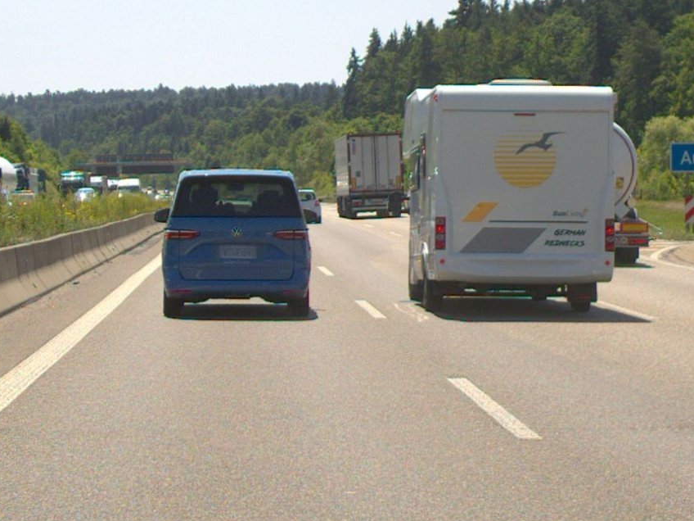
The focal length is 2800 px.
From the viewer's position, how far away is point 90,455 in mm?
16278

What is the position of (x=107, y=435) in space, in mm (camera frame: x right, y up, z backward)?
(-1516, -1101, -17728)

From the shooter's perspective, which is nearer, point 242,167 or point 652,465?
point 652,465

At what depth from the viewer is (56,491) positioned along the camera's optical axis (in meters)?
14.4

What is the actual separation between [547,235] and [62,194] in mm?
20109

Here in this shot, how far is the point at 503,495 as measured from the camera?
1439 centimetres

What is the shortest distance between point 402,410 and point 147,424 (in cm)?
226

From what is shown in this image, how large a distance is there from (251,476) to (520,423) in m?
3.88

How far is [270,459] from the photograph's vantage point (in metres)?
16.1

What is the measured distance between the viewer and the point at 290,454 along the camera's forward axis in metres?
16.4

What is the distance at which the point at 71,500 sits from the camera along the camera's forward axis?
13992mm

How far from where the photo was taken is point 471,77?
34.5 meters

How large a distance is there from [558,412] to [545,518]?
22.1 ft

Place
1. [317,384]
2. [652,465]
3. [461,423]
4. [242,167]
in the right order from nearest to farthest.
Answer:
[652,465], [461,423], [317,384], [242,167]

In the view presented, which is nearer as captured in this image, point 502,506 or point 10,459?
point 502,506

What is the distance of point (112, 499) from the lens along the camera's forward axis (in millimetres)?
14010

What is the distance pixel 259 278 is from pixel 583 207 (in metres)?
4.11

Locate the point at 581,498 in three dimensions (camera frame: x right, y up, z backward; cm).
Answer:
(119, -119, -1425)

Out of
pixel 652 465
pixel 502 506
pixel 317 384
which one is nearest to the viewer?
pixel 502 506

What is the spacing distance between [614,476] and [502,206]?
1917 centimetres

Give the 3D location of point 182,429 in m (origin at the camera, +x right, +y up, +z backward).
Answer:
(-1.07, -1.09, -18.22)

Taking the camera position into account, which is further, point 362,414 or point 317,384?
point 317,384

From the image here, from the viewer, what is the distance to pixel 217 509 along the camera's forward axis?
13590mm
